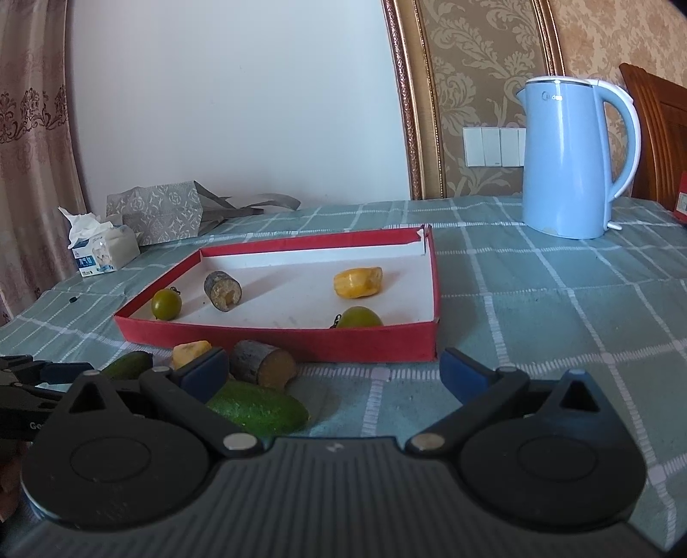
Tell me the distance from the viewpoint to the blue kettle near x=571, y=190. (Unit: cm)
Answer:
34.6 centimetres
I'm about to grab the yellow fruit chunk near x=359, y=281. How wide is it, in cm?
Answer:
2.8 centimetres
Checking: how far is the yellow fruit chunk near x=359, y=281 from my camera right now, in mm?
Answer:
297 millimetres
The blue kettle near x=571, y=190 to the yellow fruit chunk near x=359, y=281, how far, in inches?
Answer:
13.2 inches
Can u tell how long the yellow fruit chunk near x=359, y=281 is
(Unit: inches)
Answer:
1.8 inches
